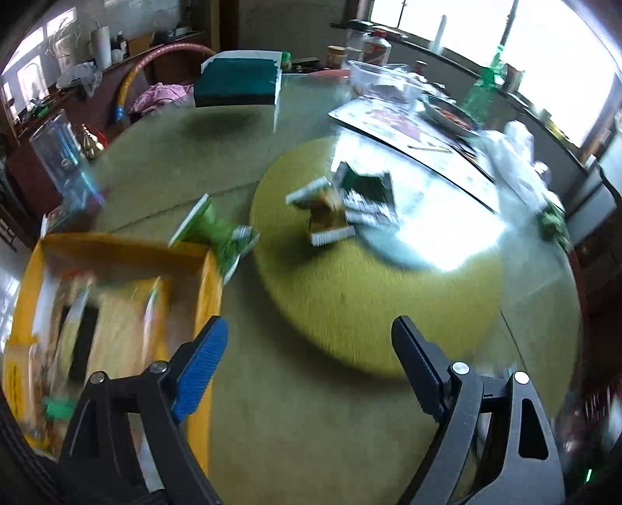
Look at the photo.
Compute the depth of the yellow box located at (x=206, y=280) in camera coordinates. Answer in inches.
The camera is separated from the yellow box located at (x=206, y=280) by 5.5 inches.

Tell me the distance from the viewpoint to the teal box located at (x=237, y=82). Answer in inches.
The z-distance from the camera to the teal box located at (x=237, y=82) is 11.3 inches.

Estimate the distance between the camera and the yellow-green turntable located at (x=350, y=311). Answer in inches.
Judging by eye, the yellow-green turntable located at (x=350, y=311) is 7.6 inches from the camera.

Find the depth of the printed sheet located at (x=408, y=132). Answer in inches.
The printed sheet located at (x=408, y=132) has a depth from the camera of 13.7 inches.

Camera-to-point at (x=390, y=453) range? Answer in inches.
The point at (x=390, y=453) has a depth from the camera of 5.8 inches.

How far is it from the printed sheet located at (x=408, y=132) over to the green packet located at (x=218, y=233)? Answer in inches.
Measured in 3D, the distance from the printed sheet located at (x=408, y=132) to the green packet located at (x=218, y=233) is 14.0 inches.

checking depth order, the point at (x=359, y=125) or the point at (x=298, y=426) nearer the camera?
Measured from the camera, the closer of the point at (x=359, y=125) and the point at (x=298, y=426) is the point at (x=298, y=426).

